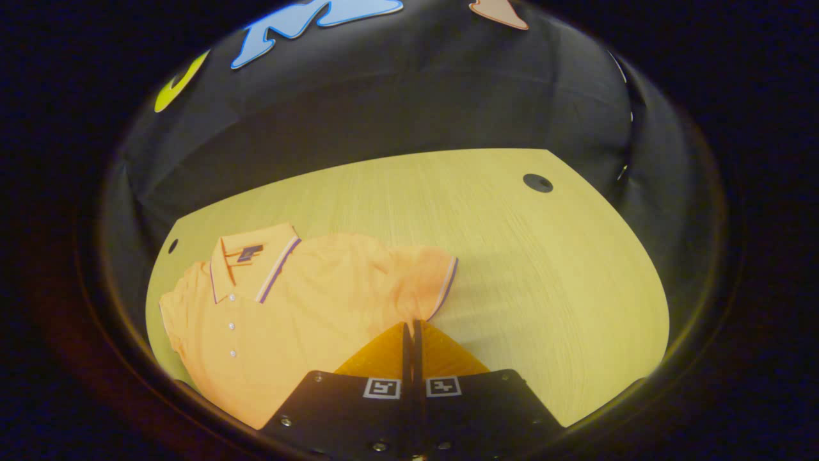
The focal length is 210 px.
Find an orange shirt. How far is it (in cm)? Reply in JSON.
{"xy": [277, 308], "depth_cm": 17.1}
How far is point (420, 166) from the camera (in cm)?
33.3
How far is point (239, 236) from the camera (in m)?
0.24
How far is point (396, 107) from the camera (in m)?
0.29
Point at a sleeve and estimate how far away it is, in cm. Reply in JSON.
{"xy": [425, 266], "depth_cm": 19.1}
